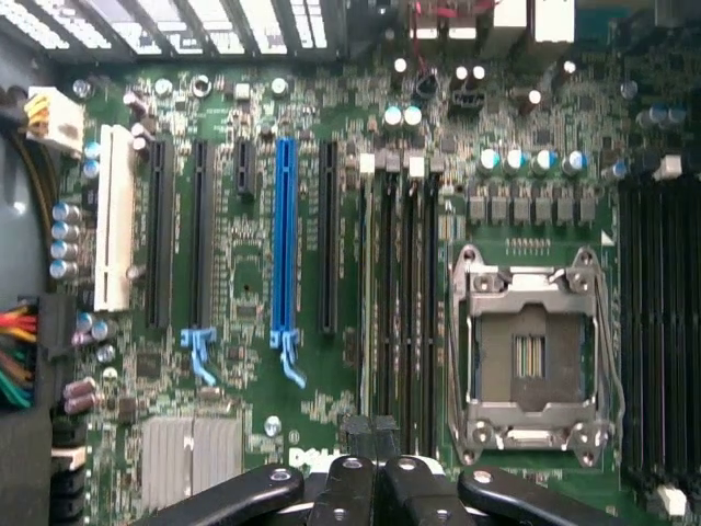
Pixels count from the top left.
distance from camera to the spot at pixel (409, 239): 20.7 cm.
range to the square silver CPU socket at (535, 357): 20.3 cm.
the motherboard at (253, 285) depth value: 21.0 cm.
